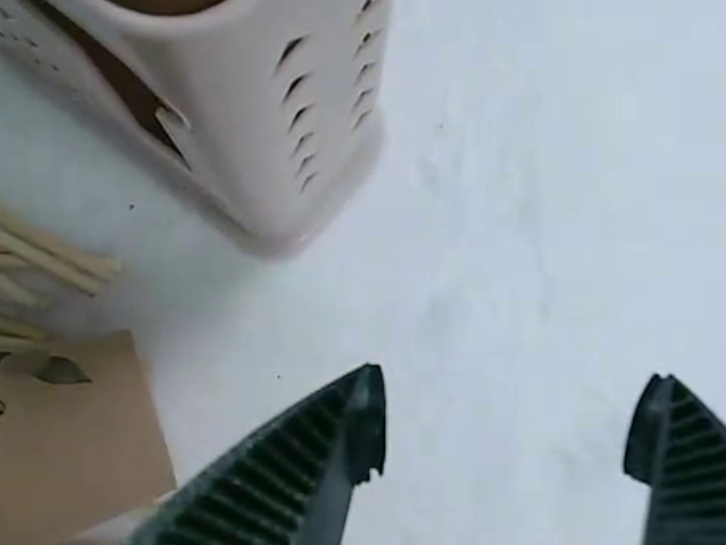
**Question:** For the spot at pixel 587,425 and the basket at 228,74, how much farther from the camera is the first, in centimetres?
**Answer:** 12.4 cm

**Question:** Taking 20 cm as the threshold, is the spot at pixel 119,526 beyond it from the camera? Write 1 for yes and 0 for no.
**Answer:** 1

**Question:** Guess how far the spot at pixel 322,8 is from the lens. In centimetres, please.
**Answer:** 14.7 cm

